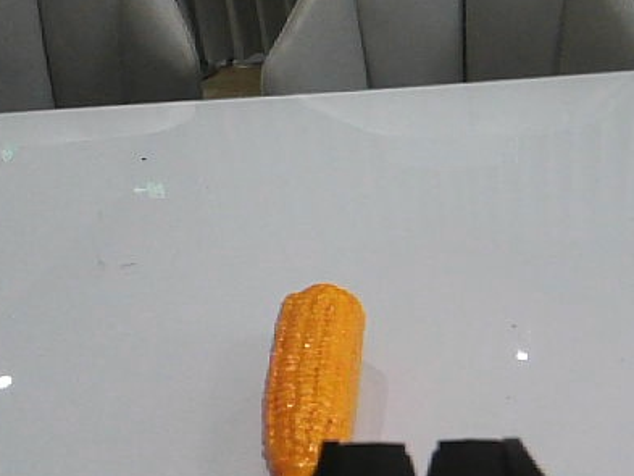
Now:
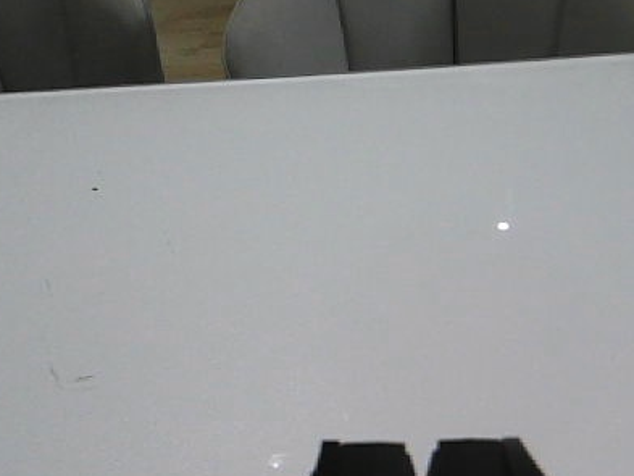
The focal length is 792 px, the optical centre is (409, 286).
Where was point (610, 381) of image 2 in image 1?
[591, 258]
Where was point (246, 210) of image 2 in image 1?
[274, 169]
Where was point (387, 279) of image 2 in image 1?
[397, 205]
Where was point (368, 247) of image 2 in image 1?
[381, 187]
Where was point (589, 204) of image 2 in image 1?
[578, 158]
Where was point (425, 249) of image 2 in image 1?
[431, 187]
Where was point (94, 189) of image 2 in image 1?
[142, 160]
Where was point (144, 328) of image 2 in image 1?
[181, 237]
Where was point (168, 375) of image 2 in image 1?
[201, 263]
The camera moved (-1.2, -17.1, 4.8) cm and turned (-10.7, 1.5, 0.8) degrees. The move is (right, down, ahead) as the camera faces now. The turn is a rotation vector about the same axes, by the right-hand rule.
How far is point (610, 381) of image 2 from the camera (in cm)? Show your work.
In image 1: (591, 258)
Lens distortion: small
Without the rotation = (591, 258) rotated by (10.7, -1.5, -0.8) degrees = (572, 105)
Disparity in y = 105 - 381 = -276 px
Pixels from centre = 105 - 286 = -181 px
Depth = (focal length * move down - pixels from centre * move ahead) / disparity = (792 * (-17.1) - (-181) * 4.8) / (-276) = (-13543.2 - (-868.8)) / (-276) = -12674.4 / (-276) = 45.9 cm
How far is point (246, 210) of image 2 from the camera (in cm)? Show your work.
In image 1: (274, 169)
Lens distortion: small
Without the rotation = (274, 169) rotated by (10.7, -1.5, -0.8) degrees = (243, 13)
Disparity in y = 13 - 210 = -197 px
Pixels from centre = 13 - 286 = -273 px
Depth = (focal length * move down - pixels from centre * move ahead) / disparity = (792 * (-17.1) - (-273) * 4.8) / (-197) = (-13543.2 - (-1310.4)) / (-197) = -12232.8 / (-197) = 62.1 cm
